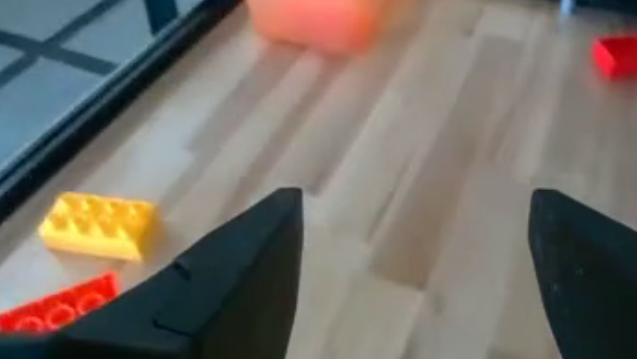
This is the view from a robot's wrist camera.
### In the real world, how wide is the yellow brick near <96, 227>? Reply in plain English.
Close to 1.4 inches.

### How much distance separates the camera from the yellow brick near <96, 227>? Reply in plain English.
Approximately 14.5 inches.

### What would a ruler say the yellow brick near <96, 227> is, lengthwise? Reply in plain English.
Best guess, 2.7 inches.

